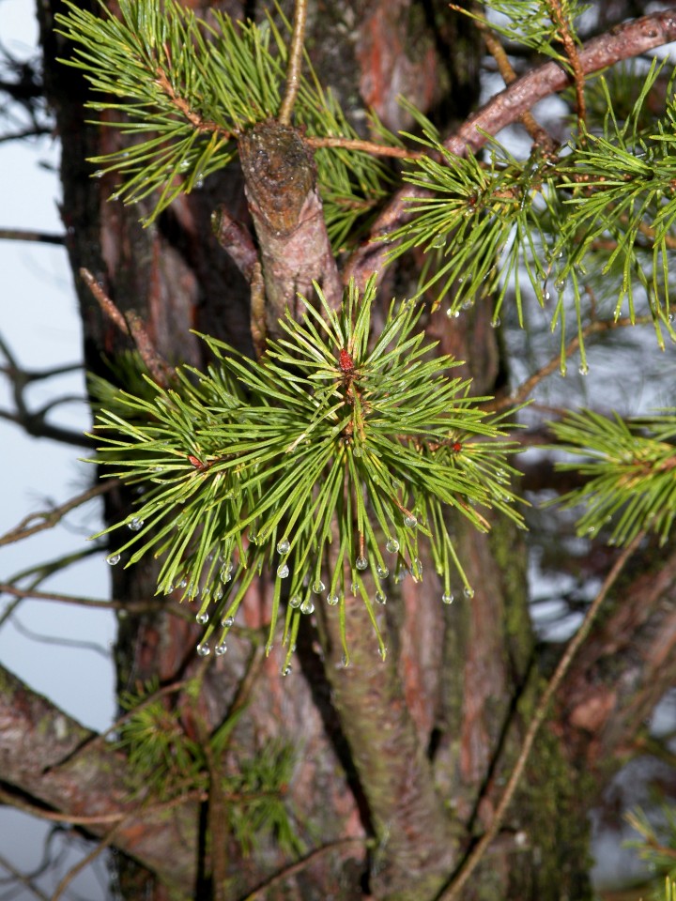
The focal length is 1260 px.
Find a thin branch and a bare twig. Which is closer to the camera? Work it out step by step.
Thin branch: at (557, 359), depth ≈ 45.0 cm
Bare twig: at (509, 80), depth ≈ 38.5 cm
Compare the depths: 38.5 < 45.0
Answer: bare twig
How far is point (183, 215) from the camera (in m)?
0.503
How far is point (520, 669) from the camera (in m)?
0.579
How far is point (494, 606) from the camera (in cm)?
56.0
